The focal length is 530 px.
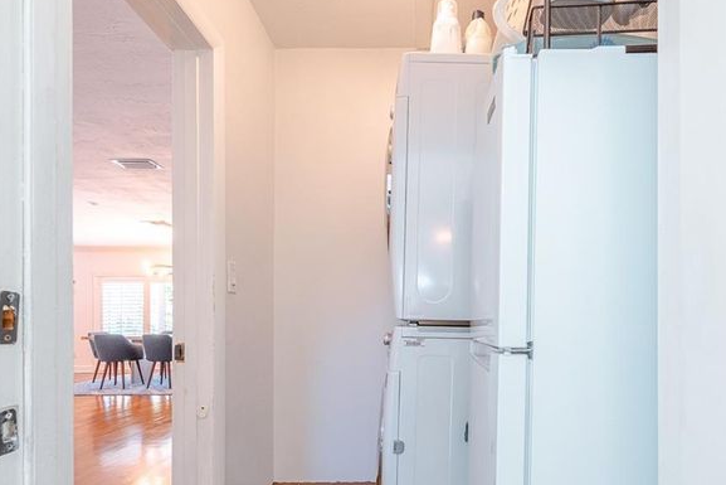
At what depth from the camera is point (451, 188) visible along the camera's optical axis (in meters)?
1.84

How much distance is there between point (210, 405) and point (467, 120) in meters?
1.34

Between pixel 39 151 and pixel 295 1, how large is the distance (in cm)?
198

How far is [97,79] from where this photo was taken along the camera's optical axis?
3.42m

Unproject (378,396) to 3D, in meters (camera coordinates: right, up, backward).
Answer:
(0.09, -0.81, -2.69)

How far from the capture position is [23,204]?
2.31 feet

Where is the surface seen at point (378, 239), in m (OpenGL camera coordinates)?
(0.09, 0.00, -2.80)

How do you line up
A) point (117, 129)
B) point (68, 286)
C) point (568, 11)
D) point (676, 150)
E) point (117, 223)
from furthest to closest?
1. point (117, 223)
2. point (117, 129)
3. point (568, 11)
4. point (68, 286)
5. point (676, 150)

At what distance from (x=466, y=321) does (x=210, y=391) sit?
0.94 m

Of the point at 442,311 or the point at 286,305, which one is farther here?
the point at 286,305

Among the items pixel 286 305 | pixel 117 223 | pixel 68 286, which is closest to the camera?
pixel 68 286

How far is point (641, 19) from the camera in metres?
1.10

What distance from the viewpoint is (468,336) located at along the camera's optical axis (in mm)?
1719

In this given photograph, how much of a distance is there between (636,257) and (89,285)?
1164cm

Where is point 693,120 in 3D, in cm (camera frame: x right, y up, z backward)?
(37, 13, -58)

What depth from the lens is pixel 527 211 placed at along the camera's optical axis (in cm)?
96

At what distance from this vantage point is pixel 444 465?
1.74 m

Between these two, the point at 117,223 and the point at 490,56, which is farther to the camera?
the point at 117,223

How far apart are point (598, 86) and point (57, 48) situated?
2.86 feet

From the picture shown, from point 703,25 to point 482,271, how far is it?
72cm

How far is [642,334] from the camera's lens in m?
0.91

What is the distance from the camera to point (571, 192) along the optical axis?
3.14 ft
